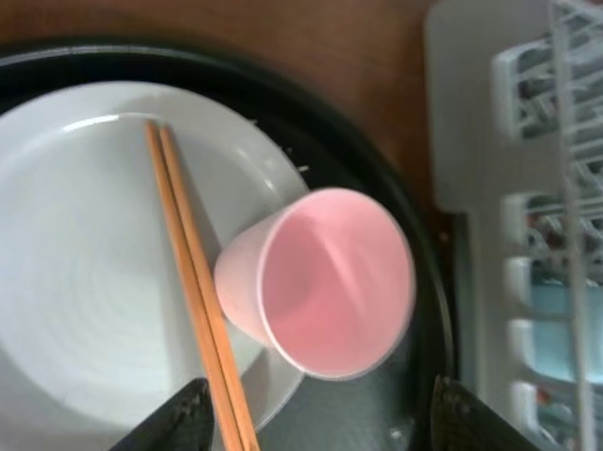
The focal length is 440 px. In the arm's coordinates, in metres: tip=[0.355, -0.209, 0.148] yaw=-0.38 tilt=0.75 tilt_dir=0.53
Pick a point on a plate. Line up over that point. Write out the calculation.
Plate: pixel (29, 272)
Where the gripper would land: (172, 337)
Offset right in the picture ≈ -0.065 m
Offset up in the picture ≈ 0.031 m
Picture right, in the arm's axes = (cos(yaw), sin(yaw)) = (cos(-0.38), sin(-0.38)) = (0.929, -0.371)
Picture up, in the arm's axes = (-sin(yaw), cos(yaw)) = (0.371, 0.929)
Move = offset right × picture right + offset up × picture up = -0.065 × (0.929, -0.371) + 0.031 × (0.371, 0.929) = (-0.049, 0.053) m
Goal = tip + move = (0.355, -0.209) + (-0.049, 0.053) = (0.306, -0.156) m
Distance to move = √((-0.049)² + 0.053²) = 0.072 m
Lined up already (within 0.02 m)? 0.072 ≥ 0.02, so no
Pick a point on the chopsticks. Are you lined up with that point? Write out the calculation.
Chopsticks: pixel (197, 305)
Where the gripper would land: (172, 337)
Offset right in the picture ≈ 0.008 m
Offset up in the picture ≈ 0.017 m
Picture right, in the arm's axes = (cos(yaw), sin(yaw)) = (cos(-0.38), sin(-0.38)) = (0.929, -0.371)
Picture up, in the arm's axes = (-sin(yaw), cos(yaw)) = (0.371, 0.929)
Move = offset right × picture right + offset up × picture up = 0.008 × (0.929, -0.371) + 0.017 × (0.371, 0.929) = (0.014, 0.013) m
Goal = tip + move = (0.355, -0.209) + (0.014, 0.013) = (0.369, -0.196) m
Distance to move = √(0.014² + 0.013²) = 0.019 m
Lined up (within 0.02 m)? 0.019 < 0.02, so yes
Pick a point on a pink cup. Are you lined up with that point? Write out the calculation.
Pink cup: pixel (325, 283)
Where the gripper would land: (172, 337)
Offset right in the picture ≈ 0.059 m
Offset up in the picture ≈ 0.029 m
Picture right, in the arm's axes = (cos(yaw), sin(yaw)) = (cos(-0.38), sin(-0.38)) = (0.929, -0.371)
Picture up, in the arm's axes = (-sin(yaw), cos(yaw)) = (0.371, 0.929)
Move = offset right × picture right + offset up × picture up = 0.059 × (0.929, -0.371) + 0.029 × (0.371, 0.929) = (0.066, 0.005) m
Goal = tip + move = (0.355, -0.209) + (0.066, 0.005) = (0.421, -0.204) m
Distance to move = √(0.066² + 0.005²) = 0.066 m
Lined up (within 0.02 m)? 0.066 ≥ 0.02, so no
